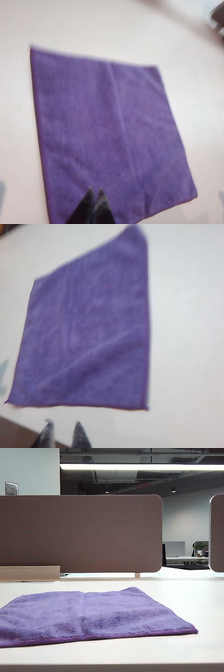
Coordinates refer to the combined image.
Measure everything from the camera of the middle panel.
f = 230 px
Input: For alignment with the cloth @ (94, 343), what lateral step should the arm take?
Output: Something like 1.6 centimetres right.
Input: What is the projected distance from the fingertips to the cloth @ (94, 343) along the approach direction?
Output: I'd say 23.5 centimetres.
